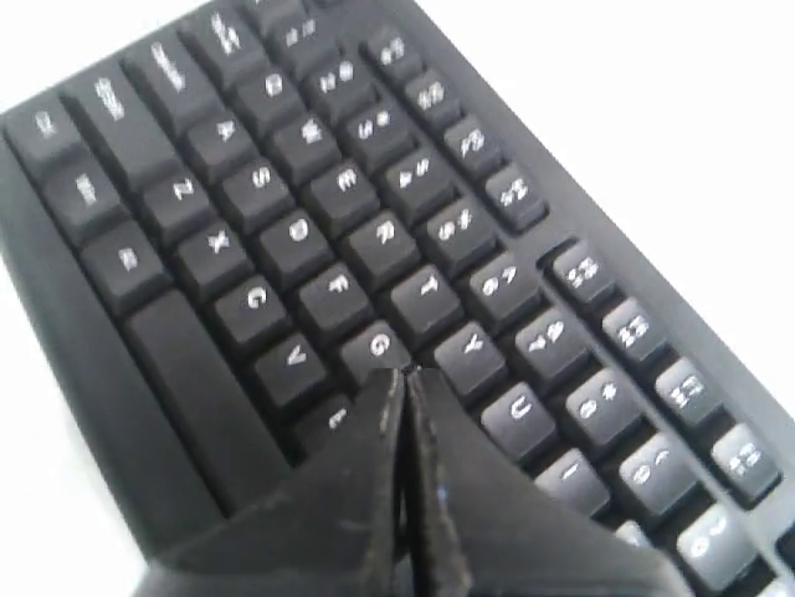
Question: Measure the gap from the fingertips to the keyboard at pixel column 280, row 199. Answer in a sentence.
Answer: Measured from the fingertips, the keyboard at pixel column 280, row 199 is 79 millimeters away.

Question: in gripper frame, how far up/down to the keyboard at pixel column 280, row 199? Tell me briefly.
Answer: Go 35 millimeters up.

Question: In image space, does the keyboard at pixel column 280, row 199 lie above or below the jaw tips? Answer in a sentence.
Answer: In the shot, the keyboard at pixel column 280, row 199 is above the jaw tips.

